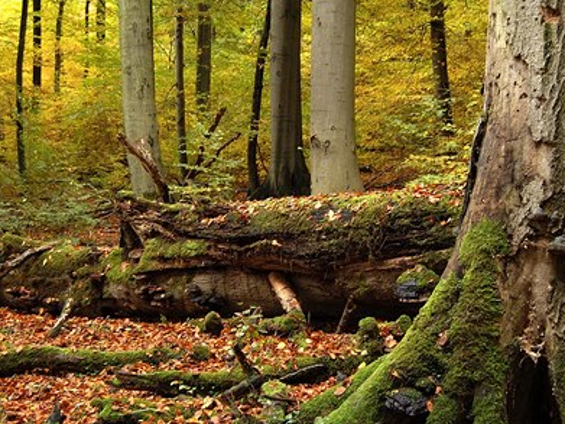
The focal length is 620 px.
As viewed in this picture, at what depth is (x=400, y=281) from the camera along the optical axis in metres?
5.19

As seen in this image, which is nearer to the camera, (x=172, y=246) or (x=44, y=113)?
(x=172, y=246)

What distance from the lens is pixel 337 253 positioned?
6075mm

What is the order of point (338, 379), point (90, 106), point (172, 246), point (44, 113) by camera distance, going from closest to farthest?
point (338, 379) < point (172, 246) < point (90, 106) < point (44, 113)

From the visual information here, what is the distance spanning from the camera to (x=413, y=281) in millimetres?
5013

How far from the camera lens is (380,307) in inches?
239

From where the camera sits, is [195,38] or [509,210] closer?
[509,210]

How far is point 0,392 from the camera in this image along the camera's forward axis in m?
5.92

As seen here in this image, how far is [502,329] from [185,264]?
4.47m

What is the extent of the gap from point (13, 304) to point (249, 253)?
13.5 feet

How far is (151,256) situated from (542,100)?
5197mm

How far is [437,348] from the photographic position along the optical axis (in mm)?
3335

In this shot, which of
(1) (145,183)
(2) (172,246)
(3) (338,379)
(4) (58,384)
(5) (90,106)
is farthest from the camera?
(5) (90,106)

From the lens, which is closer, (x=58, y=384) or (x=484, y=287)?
(x=484, y=287)

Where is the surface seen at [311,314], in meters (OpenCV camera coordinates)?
(0.31, 1.10, 6.69)

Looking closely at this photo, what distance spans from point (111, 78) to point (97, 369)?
47.8ft

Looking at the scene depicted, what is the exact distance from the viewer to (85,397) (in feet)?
17.8

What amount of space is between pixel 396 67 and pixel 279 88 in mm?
5572

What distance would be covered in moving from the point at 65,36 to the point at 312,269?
21.6 metres

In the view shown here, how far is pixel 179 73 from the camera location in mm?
15075

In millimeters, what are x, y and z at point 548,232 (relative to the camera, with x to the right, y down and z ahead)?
(1405, 107, 3254)

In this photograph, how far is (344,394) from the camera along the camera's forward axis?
12.5 ft

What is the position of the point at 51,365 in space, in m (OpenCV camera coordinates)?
(-2.31, 1.53, 6.32)
